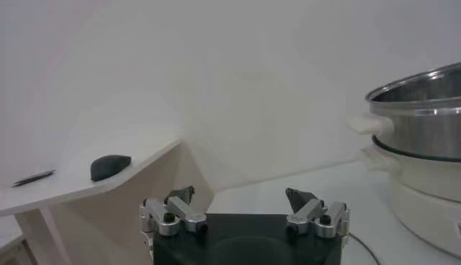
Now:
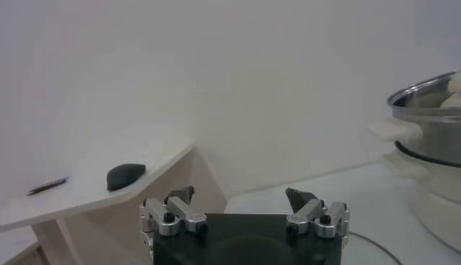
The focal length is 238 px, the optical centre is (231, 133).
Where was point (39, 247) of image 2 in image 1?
[24, 240]
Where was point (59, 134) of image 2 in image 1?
[46, 125]
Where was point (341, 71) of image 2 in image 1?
[327, 69]
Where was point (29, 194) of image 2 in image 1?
[15, 185]
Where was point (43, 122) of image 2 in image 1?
[30, 113]
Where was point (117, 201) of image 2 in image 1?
[100, 190]
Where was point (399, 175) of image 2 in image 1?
[373, 168]
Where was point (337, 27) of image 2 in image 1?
[324, 24]
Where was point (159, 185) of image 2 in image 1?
[147, 178]
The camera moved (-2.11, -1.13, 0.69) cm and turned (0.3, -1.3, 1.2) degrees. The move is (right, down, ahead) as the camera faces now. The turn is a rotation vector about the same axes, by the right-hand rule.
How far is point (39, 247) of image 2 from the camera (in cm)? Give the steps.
Match in image 1: (24, 240)
Lens distortion: small
Corrected for the turn = (24, 240) rotated by (-0.3, 1.3, -1.2) degrees = (35, 244)
Shift in x = 35 - 39 = -4 px, too small to triangulate
Estimated depth ≈ 98.9 cm
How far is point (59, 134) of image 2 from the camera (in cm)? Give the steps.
Match in image 1: (46, 125)
Lens distortion: small
Corrected for the turn = (46, 125) rotated by (-0.3, 1.3, -1.2) degrees = (54, 130)
Shift in x = 54 - 59 = -5 px, too small to triangulate
Estimated depth ≈ 83.2 cm
